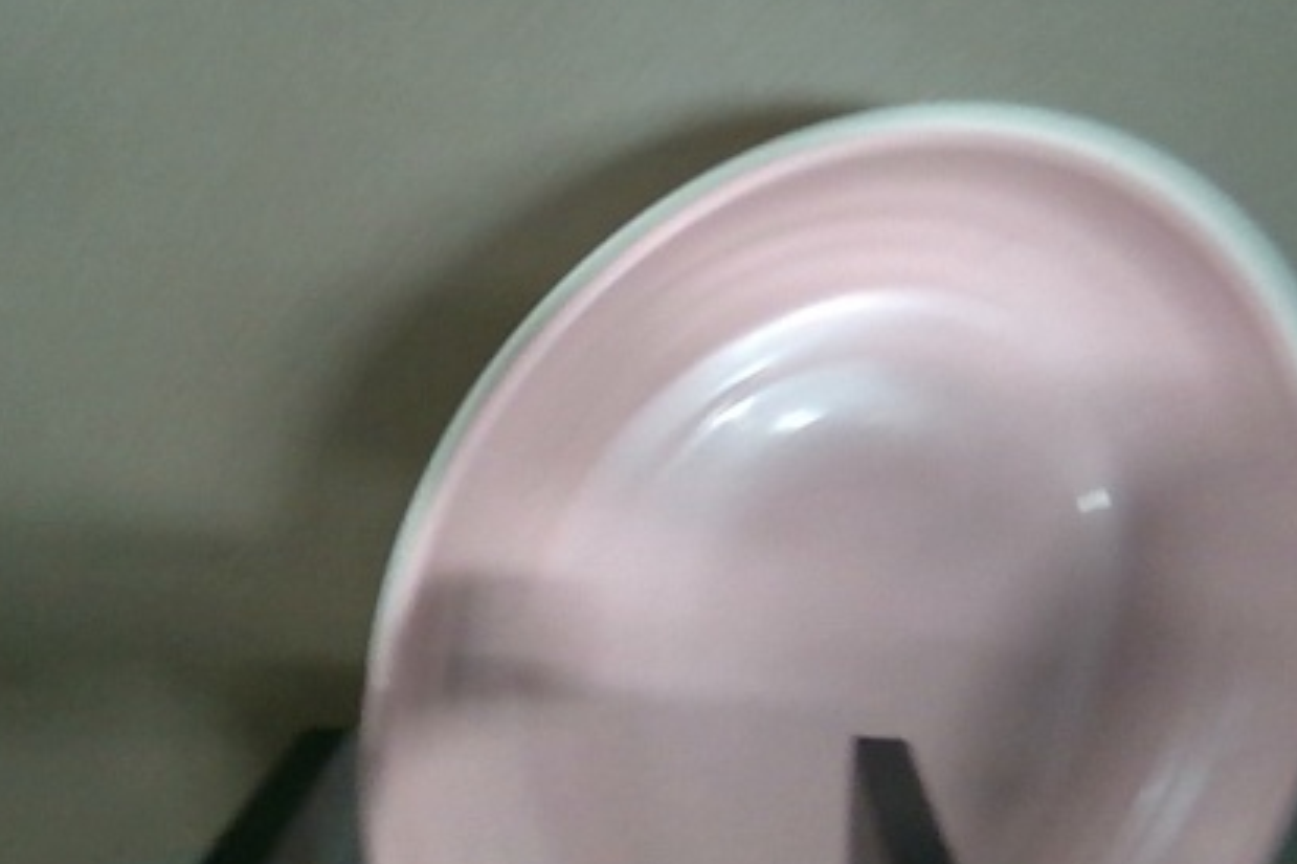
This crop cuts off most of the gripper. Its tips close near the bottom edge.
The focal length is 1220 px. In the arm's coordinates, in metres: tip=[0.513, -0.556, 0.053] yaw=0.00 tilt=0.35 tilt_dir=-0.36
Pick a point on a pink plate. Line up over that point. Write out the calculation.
Pink plate: at (931, 435)
Where the gripper would land: (538, 704)
Offset right in the image ≈ 0.072 m
Offset up in the image ≈ 0.038 m
Image right, in the arm's axes = (cos(yaw), sin(yaw)) = (cos(0.00), sin(0.00)) = (1.000, 0.000)
Image up, in the arm's axes = (-sin(yaw), cos(yaw)) = (0.000, 1.000)
Move = offset right × image right + offset up × image up = 0.072 × (1.000, 0.000) + 0.038 × (0.000, 1.000) = (0.072, 0.038) m
New position = tip + move = (0.513, -0.556) + (0.072, 0.038) = (0.585, -0.518) m
Length of the move = √(0.072² + 0.038²) = 0.081 m
Lined up already (within 0.02 m)? 0.081 ≥ 0.02, so no
